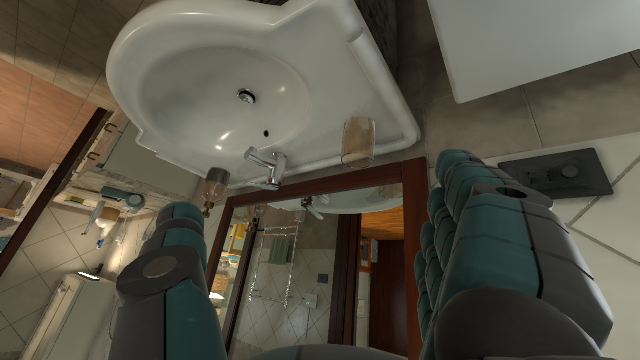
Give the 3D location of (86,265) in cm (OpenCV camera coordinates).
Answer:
(-179.6, 65.8, 177.1)

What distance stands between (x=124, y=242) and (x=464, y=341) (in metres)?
2.275

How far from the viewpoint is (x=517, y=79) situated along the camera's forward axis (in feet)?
1.237

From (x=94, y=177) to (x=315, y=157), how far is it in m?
1.062

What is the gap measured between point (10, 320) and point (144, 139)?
6.118 feet

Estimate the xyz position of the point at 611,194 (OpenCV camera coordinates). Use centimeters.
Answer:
(45.0, 2.2, 35.5)

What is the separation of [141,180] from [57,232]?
4.085ft

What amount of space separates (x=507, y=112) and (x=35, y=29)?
2369 mm

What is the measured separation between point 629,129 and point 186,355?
25.21 inches

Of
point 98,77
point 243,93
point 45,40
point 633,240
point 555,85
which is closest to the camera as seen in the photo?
point 633,240

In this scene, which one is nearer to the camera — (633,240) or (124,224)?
(633,240)

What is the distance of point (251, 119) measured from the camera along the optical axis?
755 mm

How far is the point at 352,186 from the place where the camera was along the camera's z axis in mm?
620

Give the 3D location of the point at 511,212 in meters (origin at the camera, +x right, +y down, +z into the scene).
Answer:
(0.059, 0.010, 0.071)

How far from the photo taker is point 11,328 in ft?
4.804

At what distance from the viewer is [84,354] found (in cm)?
127.6

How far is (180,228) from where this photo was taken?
0.132 m

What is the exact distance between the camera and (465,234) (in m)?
0.065

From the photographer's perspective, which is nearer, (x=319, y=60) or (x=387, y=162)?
(x=319, y=60)

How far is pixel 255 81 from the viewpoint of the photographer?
24.77 inches

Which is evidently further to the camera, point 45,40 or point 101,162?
point 45,40

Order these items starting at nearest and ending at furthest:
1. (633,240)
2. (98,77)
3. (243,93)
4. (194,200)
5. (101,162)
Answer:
(633,240) → (243,93) → (101,162) → (194,200) → (98,77)

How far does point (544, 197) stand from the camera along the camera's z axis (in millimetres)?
85
